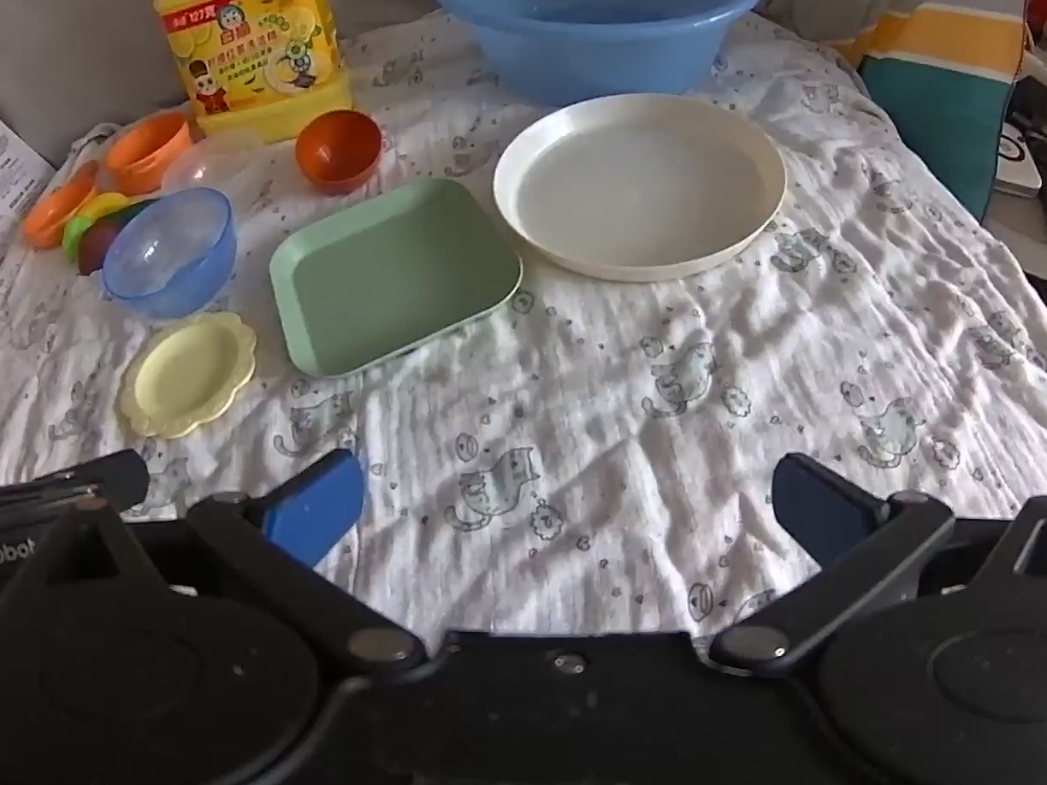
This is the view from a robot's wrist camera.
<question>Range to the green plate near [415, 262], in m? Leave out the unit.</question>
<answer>0.389</answer>
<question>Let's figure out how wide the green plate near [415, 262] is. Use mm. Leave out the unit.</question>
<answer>146</answer>
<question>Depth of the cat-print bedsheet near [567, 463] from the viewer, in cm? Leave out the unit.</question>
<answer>28.5</answer>
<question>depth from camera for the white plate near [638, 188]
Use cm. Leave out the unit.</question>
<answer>41.9</answer>
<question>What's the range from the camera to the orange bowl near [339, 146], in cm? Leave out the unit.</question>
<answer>45.4</answer>
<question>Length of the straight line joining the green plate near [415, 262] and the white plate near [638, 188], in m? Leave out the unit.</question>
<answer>0.154</answer>
